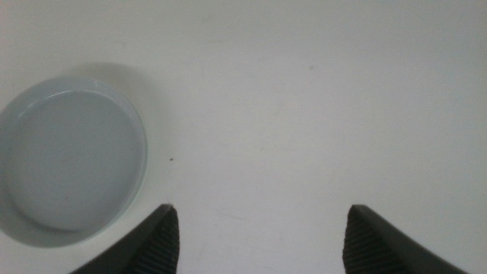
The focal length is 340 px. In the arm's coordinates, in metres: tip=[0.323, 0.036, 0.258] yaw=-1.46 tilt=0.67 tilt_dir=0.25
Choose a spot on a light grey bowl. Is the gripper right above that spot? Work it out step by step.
Light grey bowl: pixel (73, 144)
Spot straight below the gripper: (276, 243)
Error right in the picture ≈ -0.229 m
Error up in the picture ≈ 0.109 m
Picture right, in the arm's axes = (cos(yaw), sin(yaw)) = (cos(-1.46), sin(-1.46)) = (0.111, -0.994)
Picture up, in the arm's axes = (-sin(yaw), cos(yaw)) = (0.994, 0.111)
Move = error right × picture right + error up × picture up = -0.229 × (0.111, -0.994) + 0.109 × (0.994, 0.111) = (0.083, 0.240) m
New position = tip + move = (0.323, 0.036) + (0.083, 0.240) = (0.406, 0.276) m
Distance to move = √(0.083² + 0.240²) = 0.254 m
Lined up (within 0.02 m)? 0.254 ≥ 0.02, so no
